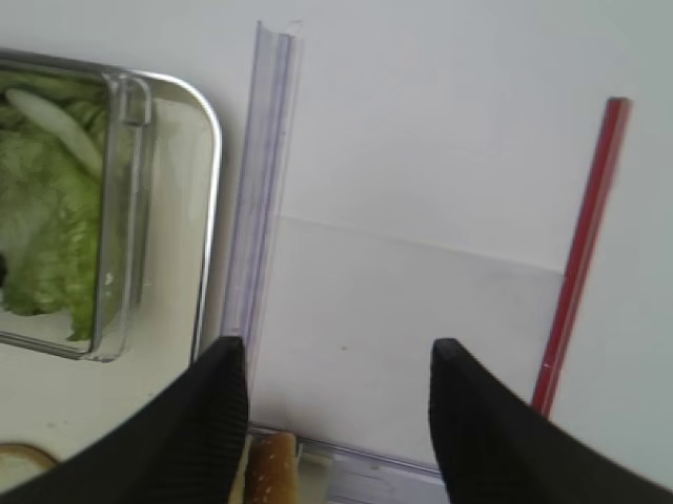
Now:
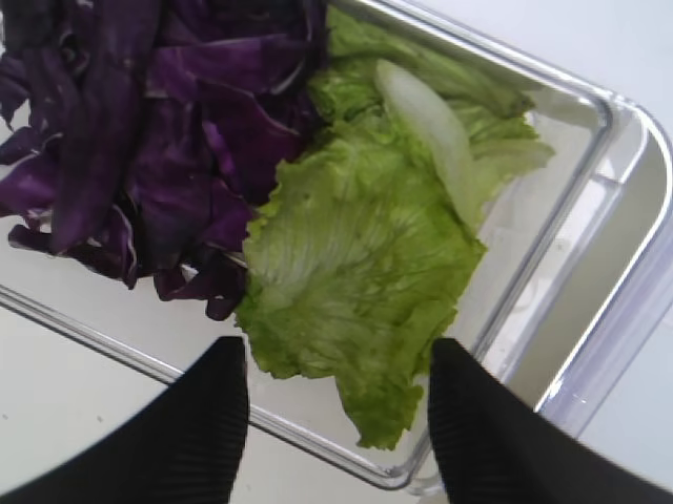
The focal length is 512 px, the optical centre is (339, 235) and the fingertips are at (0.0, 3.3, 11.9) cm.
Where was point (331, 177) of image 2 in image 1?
[6, 169]
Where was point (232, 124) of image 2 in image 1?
out of view
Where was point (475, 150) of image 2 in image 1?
[92, 130]
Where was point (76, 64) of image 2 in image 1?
out of view
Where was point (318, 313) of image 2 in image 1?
[37, 264]
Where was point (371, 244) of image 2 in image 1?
[52, 206]
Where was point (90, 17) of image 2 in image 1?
out of view
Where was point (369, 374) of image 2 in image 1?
[72, 294]
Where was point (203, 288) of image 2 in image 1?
out of view
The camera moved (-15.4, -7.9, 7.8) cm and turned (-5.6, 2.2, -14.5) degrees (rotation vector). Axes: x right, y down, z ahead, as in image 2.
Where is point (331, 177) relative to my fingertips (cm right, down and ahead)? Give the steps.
Match in image 1: (6, 169)
Lens distortion: small
Corrected for the turn = (6, 169) rotated by (5.6, -2.2, 14.5) degrees = (4, 27)
Disparity in x = 4 - 331 = -327 px
Pixels from centre = 4 - 339 = -335 px
Depth = (focal length × move right - pixels from centre × move ahead) / disparity = (512 × (-15.4) - (-335) × 7.8) / (-327) = (-7884.8 - (-2613)) / (-327) = -5271.8 / (-327) = 16.1 cm
Right of the camera = (x - centre x) × depth / focal length = (331 - 339) × 16.1 / 512 = -0.3 cm
Down from the camera = (y - centre y) × depth / focal length = (177 - 235) × 16.1 / 512 = -1.8 cm
Offset = (right, down, depth) - fingertips = (-0.3, -1.8, 16.1) - (0.0, 3.3, 11.9) = (-0.3, -5.1, 4.2) cm
Between the fingers? no
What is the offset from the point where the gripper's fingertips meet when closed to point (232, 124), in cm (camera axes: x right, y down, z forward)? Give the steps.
Match in image 1: out of view, so can't triangulate
Depth by eye ≈ 16.8 cm
Right of the camera = (x - centre x) × depth / focal length = (232 - 339) × 16.8 / 512 = -3.5 cm
Down from the camera = (y - centre y) × depth / focal length = (124 - 235) × 16.8 / 512 = -3.6 cm
Offset = (right, down, depth) - fingertips = (-3.5, -3.6, 16.8) - (0.0, 3.3, 11.9) = (-3.5, -6.9, 4.9) cm
Between the fingers? no
